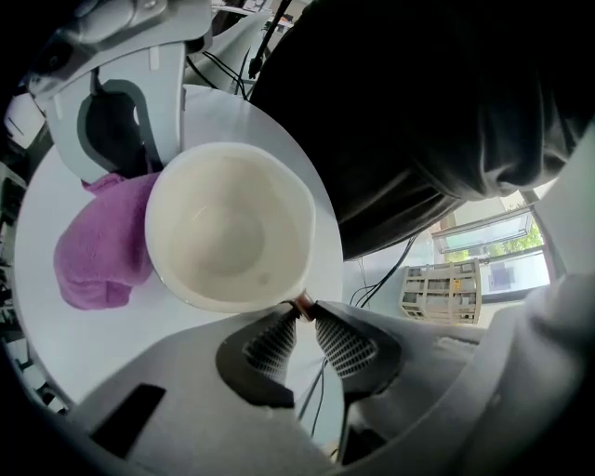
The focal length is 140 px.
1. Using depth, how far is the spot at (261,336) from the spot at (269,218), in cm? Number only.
9.1
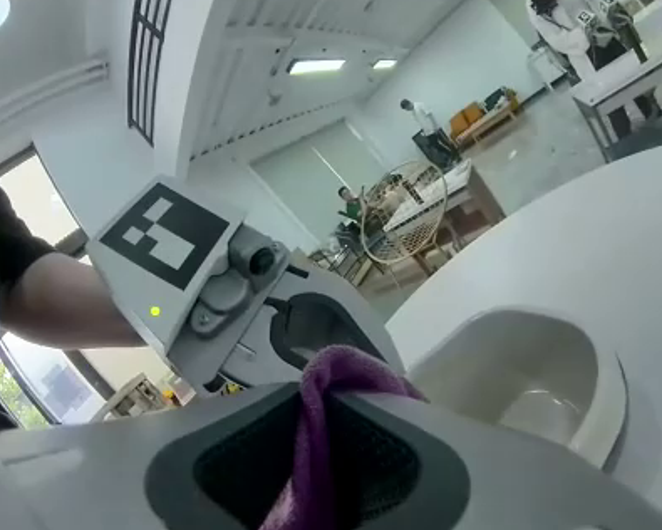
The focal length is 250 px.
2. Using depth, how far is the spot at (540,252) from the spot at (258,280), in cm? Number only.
24.1
